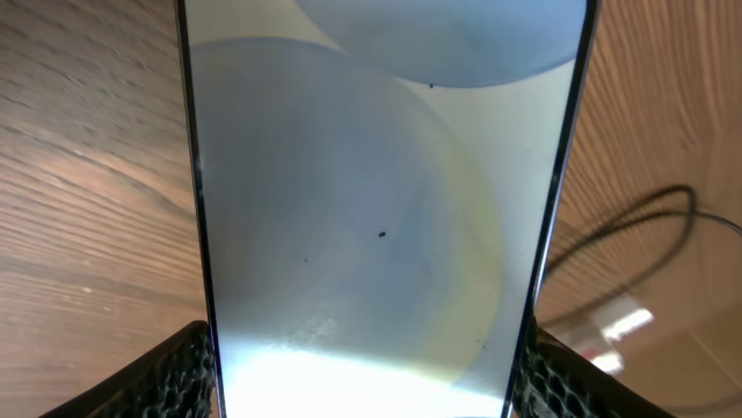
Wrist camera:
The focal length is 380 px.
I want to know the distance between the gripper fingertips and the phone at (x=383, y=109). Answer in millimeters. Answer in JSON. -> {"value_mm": 57}
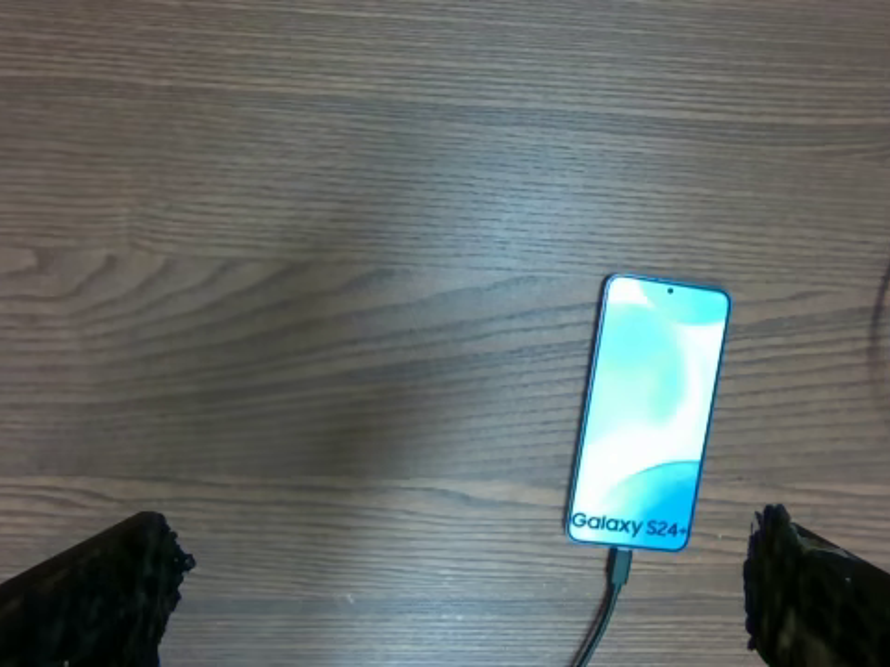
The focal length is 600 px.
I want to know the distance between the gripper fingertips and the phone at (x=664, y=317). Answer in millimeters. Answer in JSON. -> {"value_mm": 275}
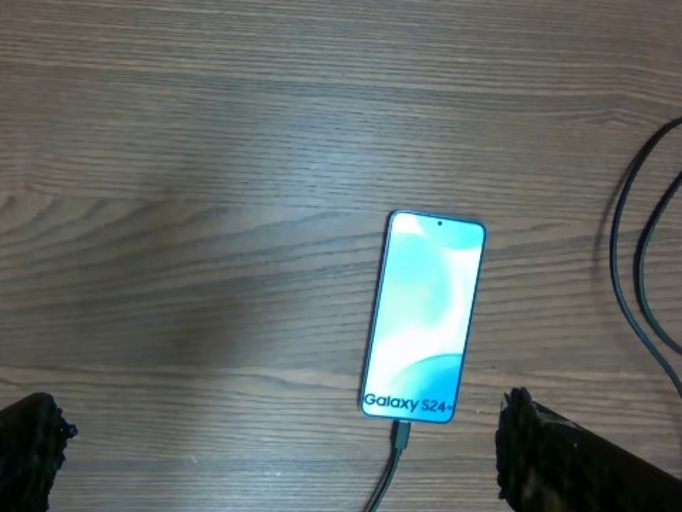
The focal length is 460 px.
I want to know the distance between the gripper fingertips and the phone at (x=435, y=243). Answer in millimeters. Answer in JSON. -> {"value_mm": 275}
